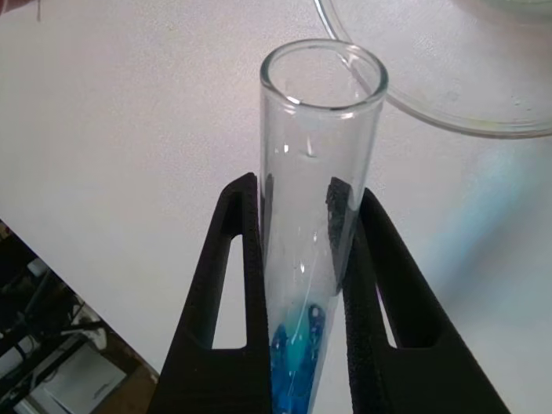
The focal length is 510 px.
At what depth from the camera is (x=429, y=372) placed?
77mm

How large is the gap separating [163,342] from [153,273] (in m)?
0.084

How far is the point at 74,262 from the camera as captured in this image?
41.6 centimetres

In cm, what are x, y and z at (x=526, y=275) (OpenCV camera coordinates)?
(9.1, 2.5, 18.7)

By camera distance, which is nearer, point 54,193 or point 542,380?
point 542,380

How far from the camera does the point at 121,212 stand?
0.327m

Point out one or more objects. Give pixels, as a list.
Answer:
- beaker (543, 49)

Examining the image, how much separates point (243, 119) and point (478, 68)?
0.102 meters

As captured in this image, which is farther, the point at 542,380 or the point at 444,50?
the point at 542,380

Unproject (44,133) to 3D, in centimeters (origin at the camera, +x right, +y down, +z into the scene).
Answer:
(-15.4, -4.9, 33.0)

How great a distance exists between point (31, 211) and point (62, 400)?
2436 mm

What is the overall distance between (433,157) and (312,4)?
6.9 cm

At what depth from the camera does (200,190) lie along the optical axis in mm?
268

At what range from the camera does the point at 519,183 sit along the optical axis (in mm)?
169

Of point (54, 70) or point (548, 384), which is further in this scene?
point (54, 70)

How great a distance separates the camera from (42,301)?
4.341 feet

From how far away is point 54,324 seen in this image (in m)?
1.358

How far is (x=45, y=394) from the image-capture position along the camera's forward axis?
8.130 feet
